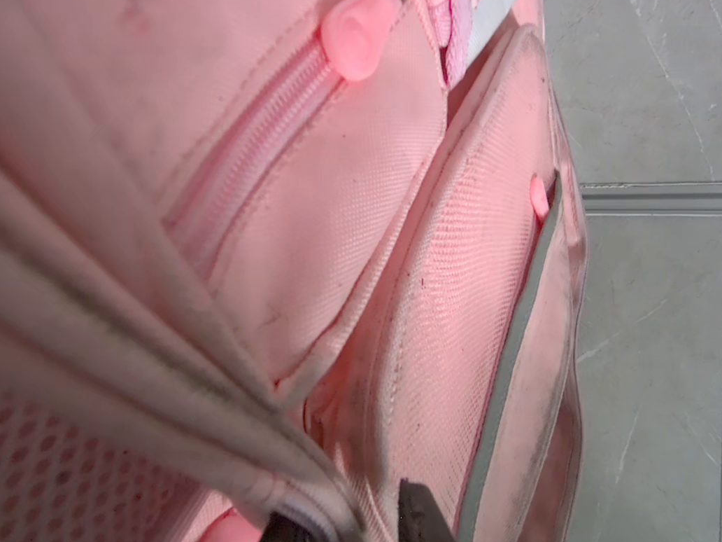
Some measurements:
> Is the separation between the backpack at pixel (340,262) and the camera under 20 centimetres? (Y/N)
Y
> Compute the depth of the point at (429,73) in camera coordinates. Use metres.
approx. 0.126 metres
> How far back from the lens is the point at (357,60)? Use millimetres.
approx. 95 millimetres
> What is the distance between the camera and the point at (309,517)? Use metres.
approx. 0.090 metres
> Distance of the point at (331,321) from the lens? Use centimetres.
approx. 10.6 centimetres
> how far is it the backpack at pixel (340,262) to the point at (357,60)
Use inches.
approx. 1.6 inches
